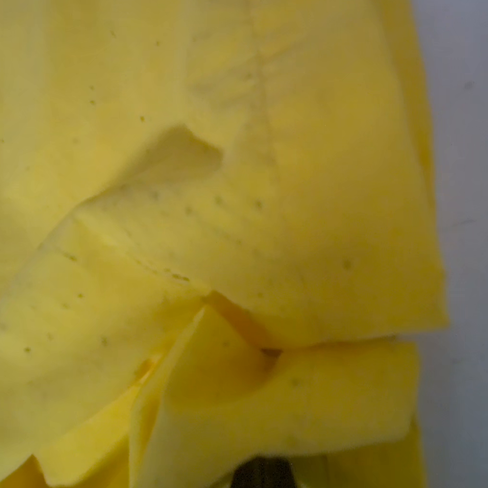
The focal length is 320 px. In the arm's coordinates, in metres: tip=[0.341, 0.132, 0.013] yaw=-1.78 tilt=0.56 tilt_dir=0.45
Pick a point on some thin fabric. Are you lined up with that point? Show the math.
Thin fabric: pixel (119, 176)
Going straight down, the gripper lands at: (260, 449)
Error right in the image ≈ -0.042 m
Error up in the image ≈ 0.076 m
Image right, in the arm's axes = (cos(yaw), sin(yaw)) = (cos(-1.78), sin(-1.78)) = (-0.208, -0.978)
Image up, in the arm's axes = (-sin(yaw), cos(yaw)) = (0.978, -0.208)
Move = error right × image right + error up × image up = -0.042 × (-0.208, -0.978) + 0.076 × (0.978, -0.208) = (0.083, 0.025) m
Target = tip + move = (0.341, 0.132) + (0.083, 0.025) = (0.424, 0.157) m
Length of the move = √(0.083² + 0.025²) = 0.087 m
Lined up (within 0.02 m)? 0.087 ≥ 0.02, so no
